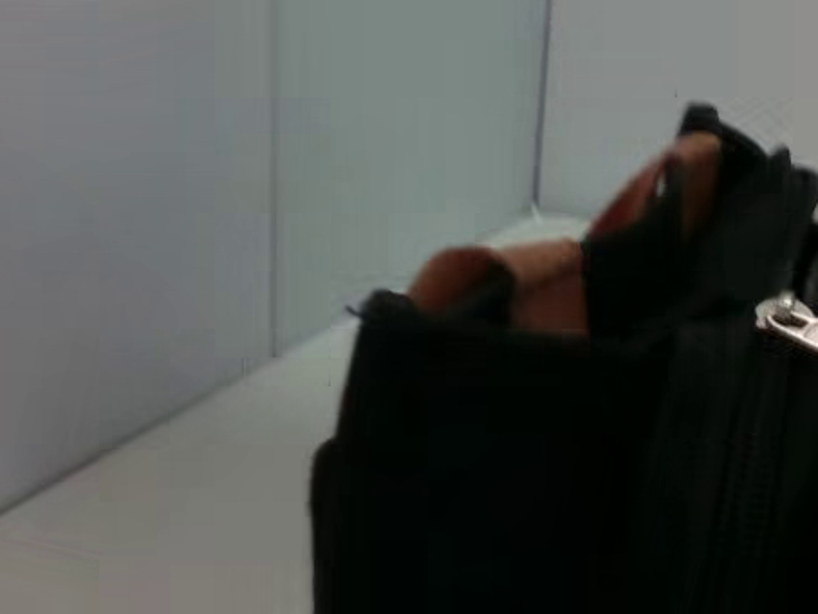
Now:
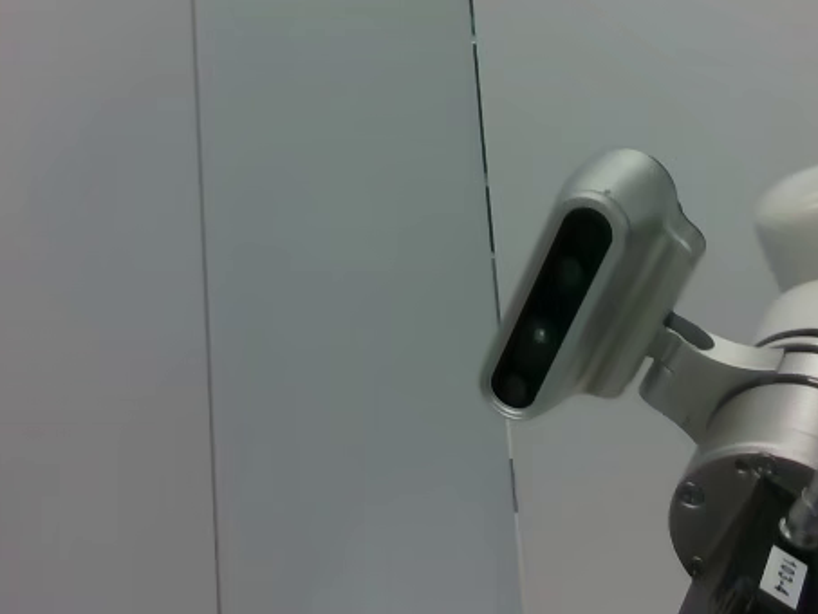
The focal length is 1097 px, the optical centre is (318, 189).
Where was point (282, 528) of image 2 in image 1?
[341, 10]
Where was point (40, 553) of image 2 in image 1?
[118, 4]
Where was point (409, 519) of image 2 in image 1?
[457, 16]
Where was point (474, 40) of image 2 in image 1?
out of view
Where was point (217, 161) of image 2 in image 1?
out of view
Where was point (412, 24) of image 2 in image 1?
out of view
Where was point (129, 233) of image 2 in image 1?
out of view
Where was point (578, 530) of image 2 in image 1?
[616, 39]
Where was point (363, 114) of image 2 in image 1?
out of view
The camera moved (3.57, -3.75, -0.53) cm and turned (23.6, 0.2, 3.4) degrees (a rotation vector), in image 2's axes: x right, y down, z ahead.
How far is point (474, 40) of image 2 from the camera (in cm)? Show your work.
Match in image 1: out of view, so can't triangulate
Depth by eye ≈ 94.0 cm
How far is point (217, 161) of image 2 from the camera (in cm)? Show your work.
Match in image 1: out of view, so can't triangulate
Depth by eye ≈ 68.7 cm
